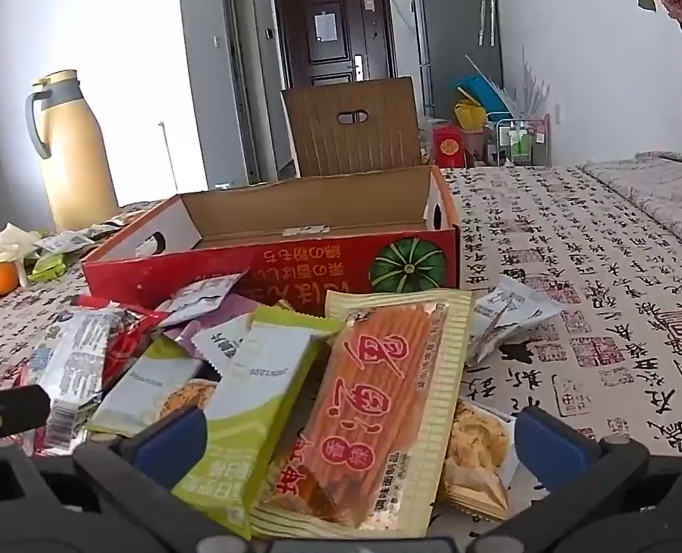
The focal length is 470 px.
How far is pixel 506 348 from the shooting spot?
30.7 cm

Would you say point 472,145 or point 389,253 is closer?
point 389,253

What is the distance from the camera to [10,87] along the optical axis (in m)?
2.756

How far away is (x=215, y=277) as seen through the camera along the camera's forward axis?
1.161ft

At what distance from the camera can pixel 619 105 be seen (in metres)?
1.199

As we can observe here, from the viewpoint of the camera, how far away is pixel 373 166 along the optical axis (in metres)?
1.368

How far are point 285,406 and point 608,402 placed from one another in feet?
0.605

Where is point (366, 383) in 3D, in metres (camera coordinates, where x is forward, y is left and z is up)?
(0.235, -0.013, -0.054)

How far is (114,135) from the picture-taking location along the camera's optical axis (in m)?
2.856

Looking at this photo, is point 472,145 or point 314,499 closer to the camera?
point 314,499

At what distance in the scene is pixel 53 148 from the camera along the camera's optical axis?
724mm

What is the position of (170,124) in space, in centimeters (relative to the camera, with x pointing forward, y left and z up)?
(279.8, 109.6, 98.3)

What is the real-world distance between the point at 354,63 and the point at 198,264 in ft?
15.462

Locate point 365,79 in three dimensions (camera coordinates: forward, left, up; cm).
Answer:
(457.9, -23.8, 203.6)

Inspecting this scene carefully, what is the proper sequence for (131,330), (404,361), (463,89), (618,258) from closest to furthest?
1. (404,361)
2. (131,330)
3. (618,258)
4. (463,89)

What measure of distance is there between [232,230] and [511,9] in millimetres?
2520

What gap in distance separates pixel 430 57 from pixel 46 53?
271.1 centimetres

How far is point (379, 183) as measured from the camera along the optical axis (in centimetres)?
54.4

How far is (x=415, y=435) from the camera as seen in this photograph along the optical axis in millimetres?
212

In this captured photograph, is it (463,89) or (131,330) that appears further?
(463,89)

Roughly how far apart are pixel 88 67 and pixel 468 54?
100.83 inches

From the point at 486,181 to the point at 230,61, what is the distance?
3236 millimetres

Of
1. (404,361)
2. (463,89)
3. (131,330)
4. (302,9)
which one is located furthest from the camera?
(302,9)
